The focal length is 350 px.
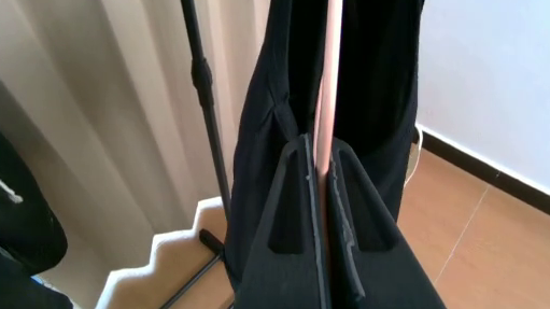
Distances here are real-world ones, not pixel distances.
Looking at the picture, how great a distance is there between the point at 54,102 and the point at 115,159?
247 millimetres

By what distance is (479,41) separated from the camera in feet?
3.749

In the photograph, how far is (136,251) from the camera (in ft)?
3.716

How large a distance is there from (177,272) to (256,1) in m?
0.901

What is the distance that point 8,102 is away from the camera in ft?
2.024

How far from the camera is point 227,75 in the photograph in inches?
40.01

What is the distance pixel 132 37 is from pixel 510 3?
1065 millimetres

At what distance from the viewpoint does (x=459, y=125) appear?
1.369m

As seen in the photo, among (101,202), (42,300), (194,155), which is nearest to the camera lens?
(42,300)

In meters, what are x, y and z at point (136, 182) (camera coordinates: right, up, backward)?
(-0.395, -0.080, -1.008)

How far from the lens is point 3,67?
59.1 cm

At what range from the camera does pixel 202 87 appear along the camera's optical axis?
618mm

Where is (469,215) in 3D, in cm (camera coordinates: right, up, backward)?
(76.5, -24.1, -132.7)

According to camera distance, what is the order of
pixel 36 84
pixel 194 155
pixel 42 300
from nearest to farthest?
pixel 42 300 → pixel 36 84 → pixel 194 155

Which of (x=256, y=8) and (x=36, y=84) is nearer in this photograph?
(x=36, y=84)

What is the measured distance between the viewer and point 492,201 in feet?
4.484

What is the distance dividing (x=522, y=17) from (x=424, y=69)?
36.9 cm

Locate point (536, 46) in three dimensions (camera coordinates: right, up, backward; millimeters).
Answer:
(803, 331, -1035)

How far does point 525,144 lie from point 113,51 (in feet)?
4.429

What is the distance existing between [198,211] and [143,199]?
11.04 inches

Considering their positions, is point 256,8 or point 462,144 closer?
point 256,8

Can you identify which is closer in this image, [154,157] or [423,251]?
[154,157]

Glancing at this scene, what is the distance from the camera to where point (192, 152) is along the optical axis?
111.6 centimetres
